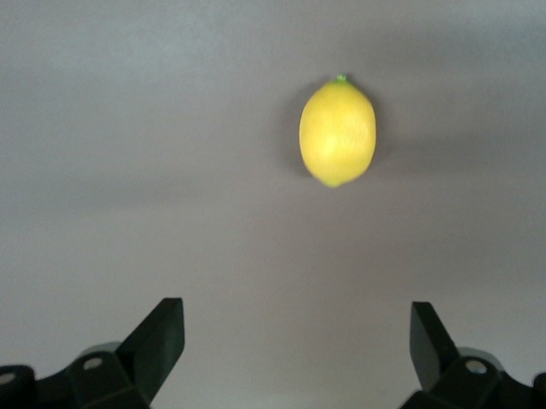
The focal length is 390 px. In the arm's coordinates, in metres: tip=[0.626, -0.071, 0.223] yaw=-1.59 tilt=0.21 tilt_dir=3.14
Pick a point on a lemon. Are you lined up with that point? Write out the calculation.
Lemon: pixel (337, 125)
Where the gripper would land: (310, 172)
Offset right in the picture ≈ 0.024 m
Offset up in the picture ≈ 0.055 m
Picture right, in the arm's axes = (cos(yaw), sin(yaw)) = (cos(-1.59), sin(-1.59)) = (-0.019, -1.000)
Picture up, in the arm's axes = (-sin(yaw), cos(yaw)) = (1.000, -0.019)
Move = offset right × picture right + offset up × picture up = 0.024 × (-0.019, -1.000) + 0.055 × (1.000, -0.019) = (0.055, -0.025) m
Target = tip + move = (0.626, -0.071) + (0.055, -0.025) = (0.681, -0.096) m
Distance to move = √(0.055² + (-0.025)²) = 0.060 m
Lined up (within 0.02 m)? 0.060 ≥ 0.02, so no
